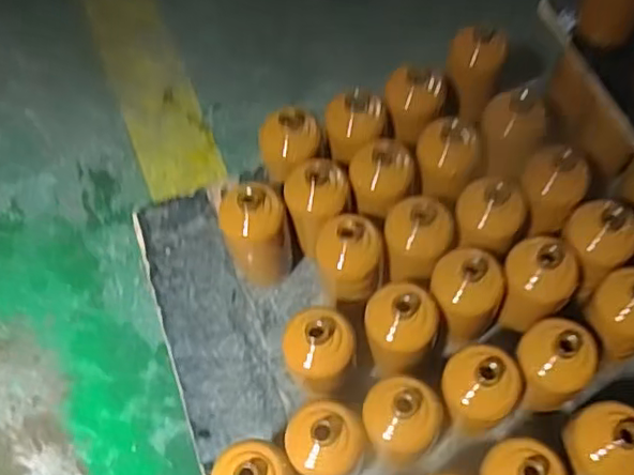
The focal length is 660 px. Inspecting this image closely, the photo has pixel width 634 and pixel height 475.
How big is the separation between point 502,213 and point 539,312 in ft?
0.404

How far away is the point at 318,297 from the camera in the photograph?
902mm

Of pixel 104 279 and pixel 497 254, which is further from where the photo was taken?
pixel 104 279

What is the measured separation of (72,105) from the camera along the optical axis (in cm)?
119.9

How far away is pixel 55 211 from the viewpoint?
1.106 m

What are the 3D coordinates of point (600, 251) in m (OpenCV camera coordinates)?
(0.325, 0.017, 0.744)

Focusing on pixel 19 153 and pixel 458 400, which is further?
pixel 19 153

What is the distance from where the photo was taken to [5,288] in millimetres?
1060

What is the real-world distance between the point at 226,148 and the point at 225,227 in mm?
353

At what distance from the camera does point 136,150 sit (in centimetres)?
115.3

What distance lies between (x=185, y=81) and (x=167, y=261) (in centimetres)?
41.1

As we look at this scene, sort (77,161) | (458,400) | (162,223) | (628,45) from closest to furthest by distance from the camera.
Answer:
(458,400), (628,45), (162,223), (77,161)

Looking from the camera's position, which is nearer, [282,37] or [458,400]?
[458,400]

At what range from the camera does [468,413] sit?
701 millimetres

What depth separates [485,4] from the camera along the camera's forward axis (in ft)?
3.864

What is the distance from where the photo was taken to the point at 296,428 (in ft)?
2.290

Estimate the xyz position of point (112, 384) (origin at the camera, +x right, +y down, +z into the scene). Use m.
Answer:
(-0.302, 0.218, 0.988)

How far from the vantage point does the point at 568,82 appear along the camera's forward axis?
0.916 metres

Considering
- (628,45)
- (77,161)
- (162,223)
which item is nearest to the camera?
(628,45)

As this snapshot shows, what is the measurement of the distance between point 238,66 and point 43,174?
0.389 m

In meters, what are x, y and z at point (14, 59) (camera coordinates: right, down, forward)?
(-0.570, -0.336, 1.263)

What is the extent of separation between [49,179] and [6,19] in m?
0.396

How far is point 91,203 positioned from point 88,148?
0.113 meters
